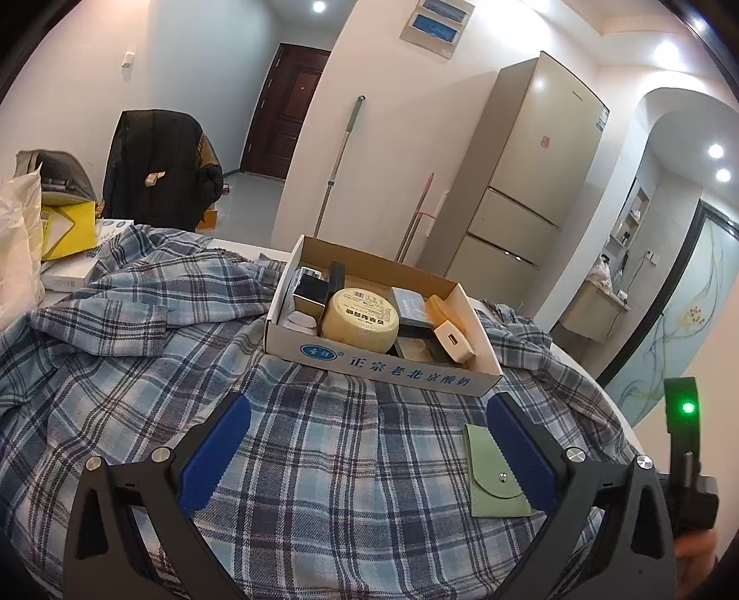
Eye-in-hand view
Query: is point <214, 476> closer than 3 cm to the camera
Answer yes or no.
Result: No
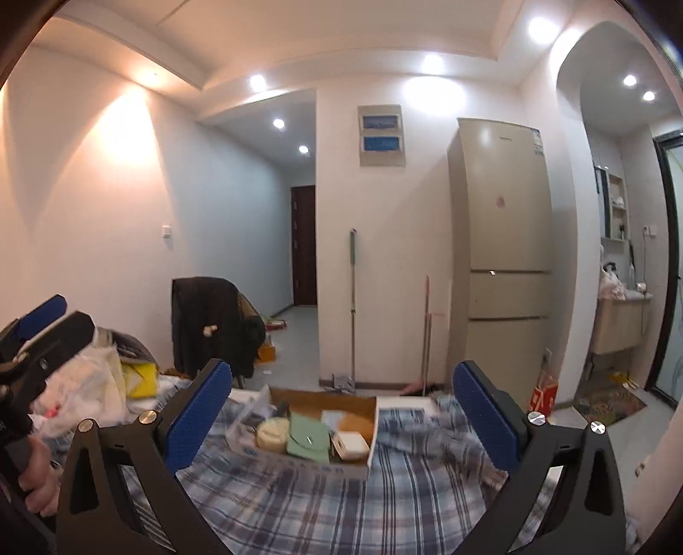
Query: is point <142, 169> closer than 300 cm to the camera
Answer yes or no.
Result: Yes
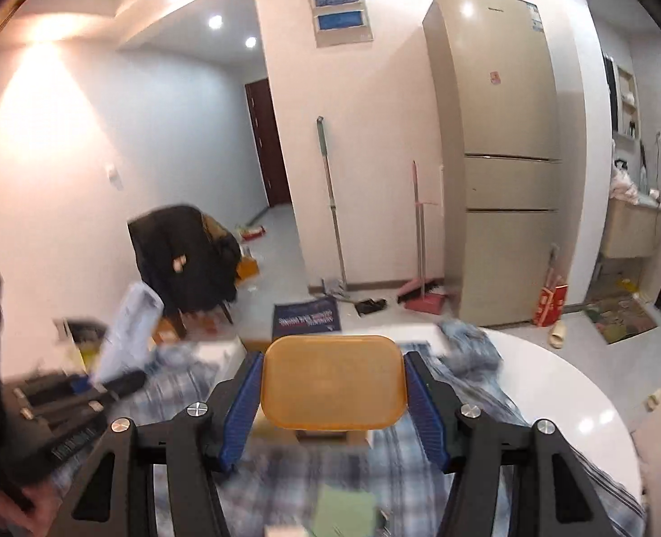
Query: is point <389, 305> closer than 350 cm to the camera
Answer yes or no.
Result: Yes
